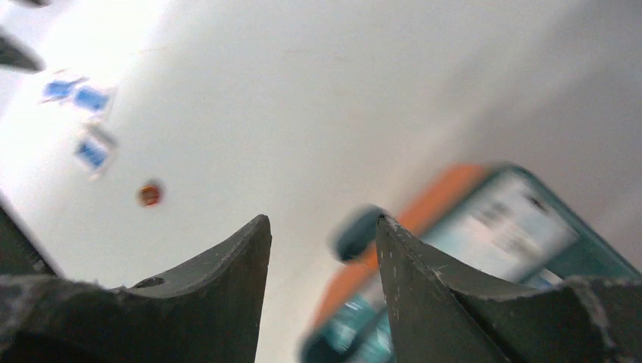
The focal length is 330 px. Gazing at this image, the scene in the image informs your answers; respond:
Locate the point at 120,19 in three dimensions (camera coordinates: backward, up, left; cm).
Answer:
(-38.2, 19.4, 24.0)

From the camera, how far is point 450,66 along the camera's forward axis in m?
0.33

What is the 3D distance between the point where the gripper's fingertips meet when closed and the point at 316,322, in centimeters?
14.1

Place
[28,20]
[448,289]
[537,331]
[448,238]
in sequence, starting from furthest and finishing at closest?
[28,20] → [448,238] → [448,289] → [537,331]

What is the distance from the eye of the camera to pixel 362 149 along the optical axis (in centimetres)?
34.9

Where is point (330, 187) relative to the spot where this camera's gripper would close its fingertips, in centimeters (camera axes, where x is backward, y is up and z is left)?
(-20.9, 1.2, -0.8)

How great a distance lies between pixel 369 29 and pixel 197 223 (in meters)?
0.29

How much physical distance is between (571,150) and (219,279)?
36.4 cm

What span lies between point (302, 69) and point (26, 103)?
36.3cm

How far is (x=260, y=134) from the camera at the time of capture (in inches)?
14.42

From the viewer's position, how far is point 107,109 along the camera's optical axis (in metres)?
0.40

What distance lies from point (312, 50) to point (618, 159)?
32.2 cm

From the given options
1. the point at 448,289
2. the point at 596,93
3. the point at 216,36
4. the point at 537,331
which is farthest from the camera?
the point at 216,36

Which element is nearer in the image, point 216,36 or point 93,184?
point 216,36

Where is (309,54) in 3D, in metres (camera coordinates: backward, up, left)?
(-0.349, 0.138, 0.015)

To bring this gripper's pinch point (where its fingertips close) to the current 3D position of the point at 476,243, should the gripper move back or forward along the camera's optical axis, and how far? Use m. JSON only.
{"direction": "forward", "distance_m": 0.075}

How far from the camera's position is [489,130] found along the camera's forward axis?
1.073 ft

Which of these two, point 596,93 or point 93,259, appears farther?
point 93,259

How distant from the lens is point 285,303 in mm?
380

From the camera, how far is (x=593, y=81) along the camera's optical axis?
1.011 ft

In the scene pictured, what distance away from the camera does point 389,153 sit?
1.133ft

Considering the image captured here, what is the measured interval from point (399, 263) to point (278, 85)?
0.979 feet

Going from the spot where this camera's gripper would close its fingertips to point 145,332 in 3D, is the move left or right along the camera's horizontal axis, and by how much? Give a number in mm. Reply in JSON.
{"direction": "left", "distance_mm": 27}

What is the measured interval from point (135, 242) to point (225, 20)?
29.0 cm

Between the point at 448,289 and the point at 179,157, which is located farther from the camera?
the point at 179,157

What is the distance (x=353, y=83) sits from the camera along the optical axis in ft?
1.13

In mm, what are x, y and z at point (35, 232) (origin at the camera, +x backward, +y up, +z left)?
(-429, -66, 383)
